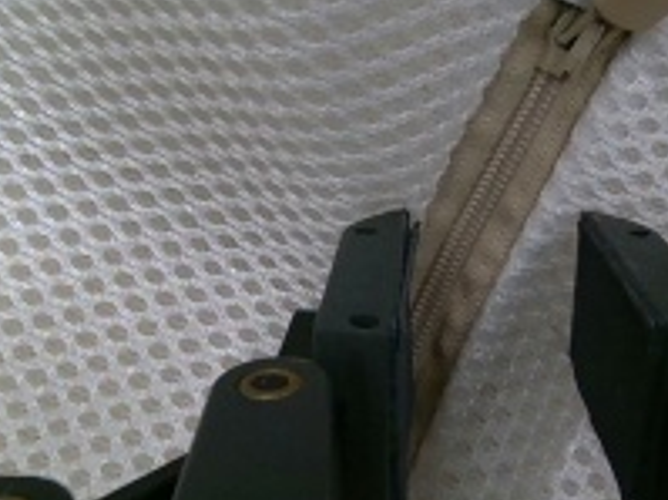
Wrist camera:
Guess how far the zipper located at [474, 209] is from the lens. Tell me briefly. That's 106 mm.
Guess how far the point at [297, 85] is from the lens. Tell me briefly. That's 111 mm.
Guess how far the point at [5, 41] is from the lens. Tell me briefly. That's 118 mm.
Guess how far the point at [602, 293] is from the lens. Tell me briefly. That's 86 mm.
Guess how far the point at [129, 293] is from the lens. Tell me briefly. That's 111 mm.
